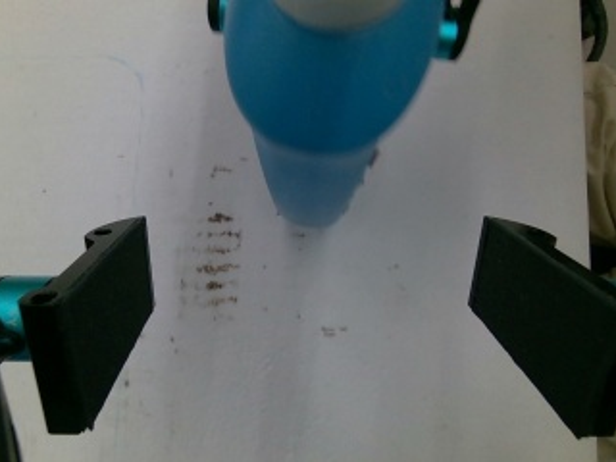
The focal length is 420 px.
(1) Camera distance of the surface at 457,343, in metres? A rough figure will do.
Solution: About 0.27 metres
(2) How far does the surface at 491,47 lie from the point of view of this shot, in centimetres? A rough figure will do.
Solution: About 30 centimetres
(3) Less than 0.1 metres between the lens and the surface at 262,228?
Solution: Nope
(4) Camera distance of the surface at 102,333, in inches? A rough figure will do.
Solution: About 3 inches
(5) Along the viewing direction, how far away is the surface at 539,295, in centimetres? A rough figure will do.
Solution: About 9 centimetres
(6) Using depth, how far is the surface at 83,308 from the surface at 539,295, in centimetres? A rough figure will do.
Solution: About 9 centimetres
